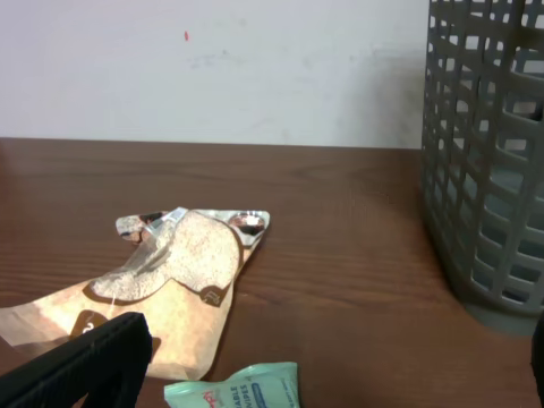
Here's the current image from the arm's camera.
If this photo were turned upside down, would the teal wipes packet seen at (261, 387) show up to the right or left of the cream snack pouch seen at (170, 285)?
left
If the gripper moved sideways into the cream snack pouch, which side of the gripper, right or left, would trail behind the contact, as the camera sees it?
right
